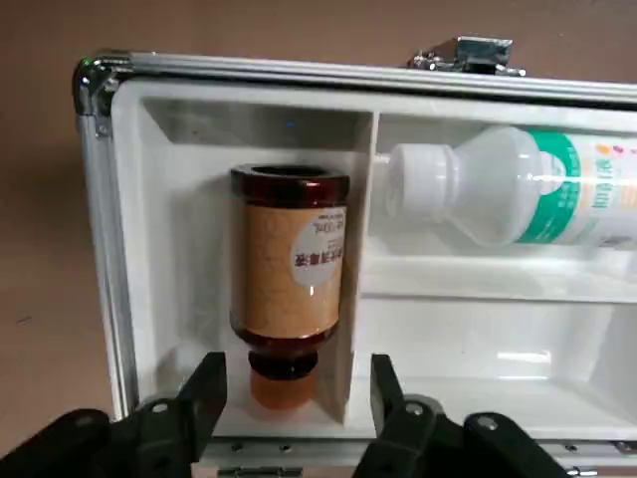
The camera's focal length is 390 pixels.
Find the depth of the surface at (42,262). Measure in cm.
The surface at (42,262) sits about 25.4 cm away.
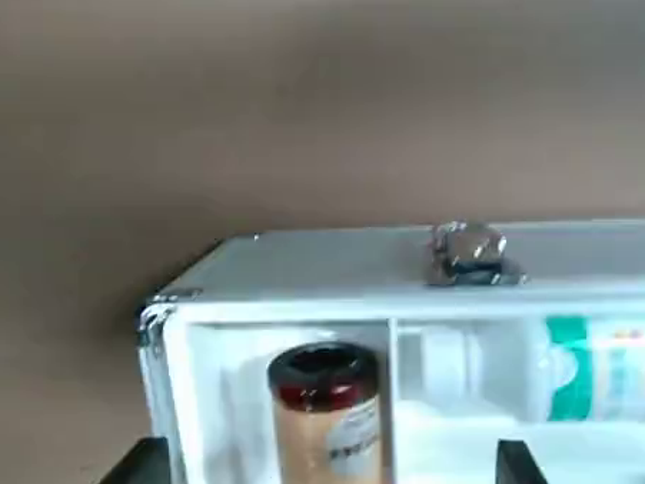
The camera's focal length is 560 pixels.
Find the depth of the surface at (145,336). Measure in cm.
The surface at (145,336) sits about 20.7 cm away.
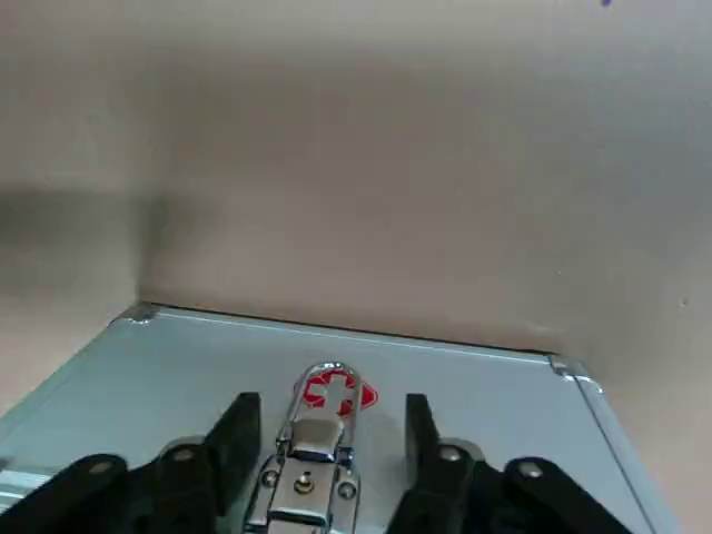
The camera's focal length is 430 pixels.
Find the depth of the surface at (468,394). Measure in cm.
The surface at (468,394) sits about 19.0 cm away.
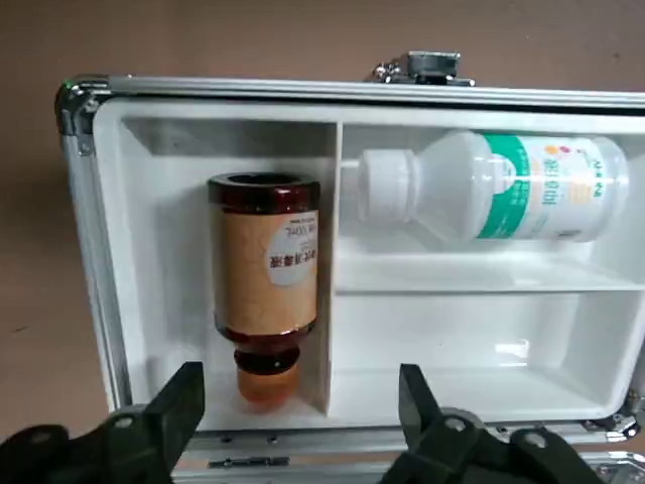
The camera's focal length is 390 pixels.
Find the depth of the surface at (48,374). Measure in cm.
The surface at (48,374) sits about 28.8 cm away.
